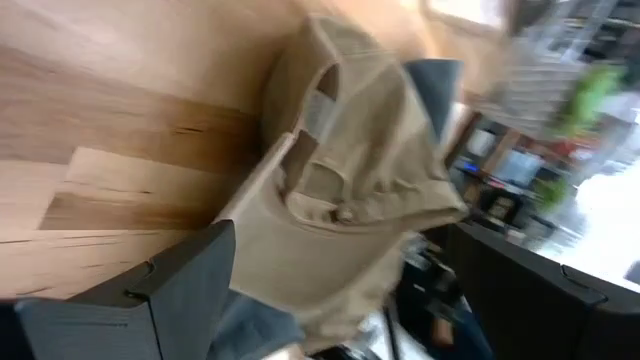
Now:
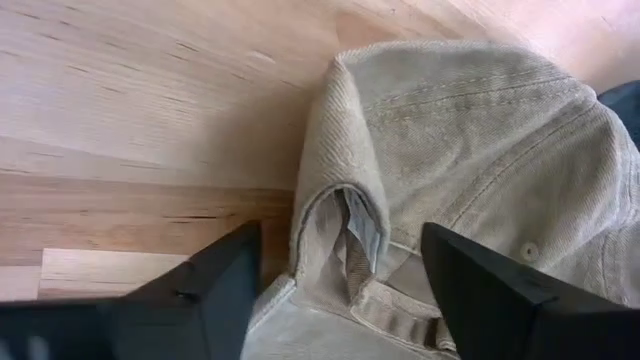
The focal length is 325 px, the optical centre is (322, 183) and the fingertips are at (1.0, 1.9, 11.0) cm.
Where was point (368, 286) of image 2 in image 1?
[292, 194]
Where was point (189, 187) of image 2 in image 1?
[190, 101]
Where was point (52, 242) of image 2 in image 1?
[86, 141]
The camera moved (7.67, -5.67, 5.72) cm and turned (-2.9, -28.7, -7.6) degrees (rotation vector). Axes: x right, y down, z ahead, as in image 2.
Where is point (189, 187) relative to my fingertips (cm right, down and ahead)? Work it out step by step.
Same point in image 1: (190, 101)
Lens distortion: small
With the camera's turn undone = (190, 101) rotated by (2.9, 28.7, 7.6) degrees = (371, 83)
Disparity in x = 371 − 189 = 182 px
Pixels from centre = 371 − 322 = 49 px
Depth = (focal length × move right − pixels from centre × move ahead) ÷ disparity = (325 × 7.67 − 49 × 5.72) ÷ 182 = (2492.75 − 280.28) ÷ 182 = 2212.47 ÷ 182 = 12.2 cm
Right of the camera = (x − centre x) × depth ÷ focal length = (189 − 322) × 12.2 ÷ 325 = -5.0 cm
Down from the camera = (y − centre y) × depth ÷ focal length = (187 − 183) × 12.2 ÷ 325 = 0.2 cm
Offset = (right, down, depth) − fingertips = (-5.0, 0.2, 12.2) − (1.0, 1.9, 11.0) = (-6.0, -1.7, 1.2) cm
Would closing now pinch that exact spot? no
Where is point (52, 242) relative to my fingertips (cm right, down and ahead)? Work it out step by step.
Same point in image 1: (86, 141)
Lens distortion: small
With the camera's turn undone = (86, 141) rotated by (2.9, 28.7, 7.6) degrees = (286, 117)
Disparity in x = 286 − 52 = 234 px
Pixels from centre = 286 − 322 = -36 px
Depth = (focal length × move right − pixels from centre × move ahead) ÷ disparity = (325 × 7.67 − (-36) × 5.72) ÷ 234 = (2492.75 − (-205.92)) ÷ 234 = 2698.67 ÷ 234 = 11.5 cm
Right of the camera = (x − centre x) × depth ÷ focal length = (52 − 322) × 11.5 ÷ 325 = -9.6 cm
Down from the camera = (y − centre y) × depth ÷ focal length = (242 − 183) × 11.5 ÷ 325 = 2.1 cm
Offset = (right, down, depth) − fingertips = (-9.6, 2.1, 11.5) − (1.0, 1.9, 11.0) = (-10.6, 0.2, 0.5) cm
Would closing now pinch that exact spot? no
